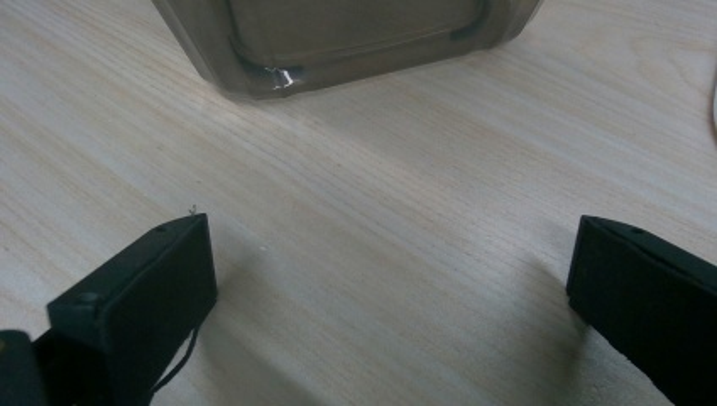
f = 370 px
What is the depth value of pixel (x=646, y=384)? approximately 3.4 in
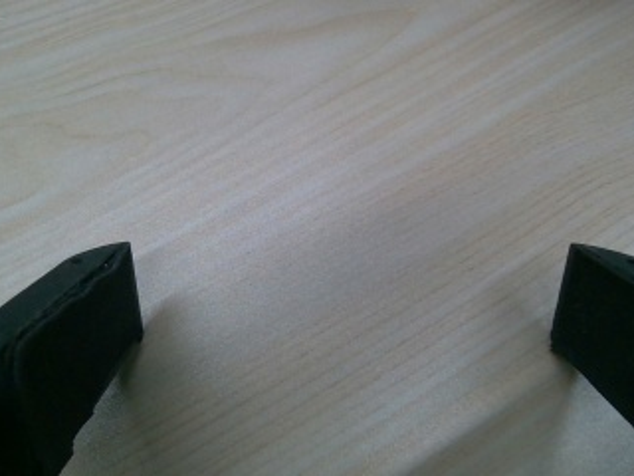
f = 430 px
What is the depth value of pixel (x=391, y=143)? approximately 4.7 in
